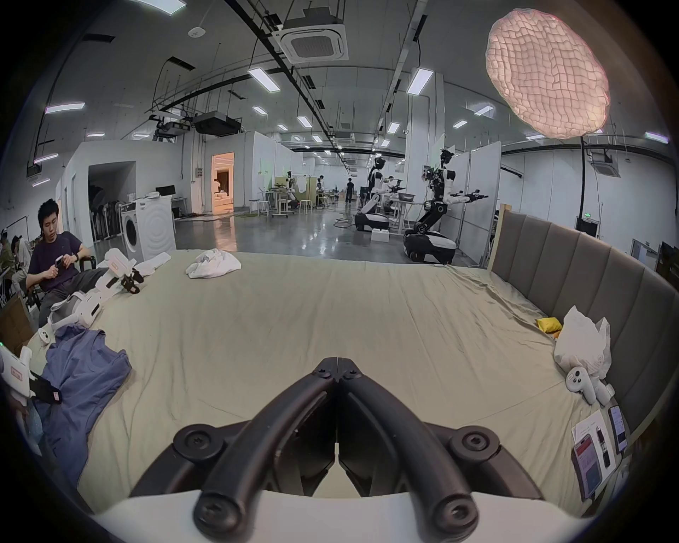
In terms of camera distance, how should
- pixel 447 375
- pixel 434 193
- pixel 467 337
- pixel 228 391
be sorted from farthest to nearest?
pixel 434 193
pixel 467 337
pixel 447 375
pixel 228 391

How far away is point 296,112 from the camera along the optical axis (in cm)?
533.5

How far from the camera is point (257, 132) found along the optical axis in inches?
211.21

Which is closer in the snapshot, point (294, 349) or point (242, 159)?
point (294, 349)

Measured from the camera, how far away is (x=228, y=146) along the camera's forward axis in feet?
17.605

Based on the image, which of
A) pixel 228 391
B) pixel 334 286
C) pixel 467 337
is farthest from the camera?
pixel 334 286

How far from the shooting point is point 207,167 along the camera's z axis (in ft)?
18.089

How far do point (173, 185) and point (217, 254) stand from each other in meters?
7.139

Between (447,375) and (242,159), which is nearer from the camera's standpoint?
(447,375)

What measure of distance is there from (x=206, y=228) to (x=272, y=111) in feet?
15.639

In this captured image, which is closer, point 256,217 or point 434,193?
point 434,193

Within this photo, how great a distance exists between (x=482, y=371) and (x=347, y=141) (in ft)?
25.330

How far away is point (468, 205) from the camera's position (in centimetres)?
269.6

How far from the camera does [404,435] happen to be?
4.8 centimetres

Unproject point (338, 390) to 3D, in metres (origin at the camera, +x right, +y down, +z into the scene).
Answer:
(0.000, 0.056, 0.085)

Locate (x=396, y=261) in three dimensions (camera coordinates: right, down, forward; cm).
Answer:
(72.7, -13.9, 250.8)

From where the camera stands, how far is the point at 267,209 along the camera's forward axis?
5346 mm

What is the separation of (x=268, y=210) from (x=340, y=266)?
5.260 m

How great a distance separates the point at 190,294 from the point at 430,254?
244.6 cm

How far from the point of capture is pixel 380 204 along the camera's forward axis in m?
4.060

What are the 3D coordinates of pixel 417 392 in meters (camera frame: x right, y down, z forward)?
(0.140, 0.218, 0.304)

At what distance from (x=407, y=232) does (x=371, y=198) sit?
1581mm

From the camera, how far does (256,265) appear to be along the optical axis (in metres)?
0.812
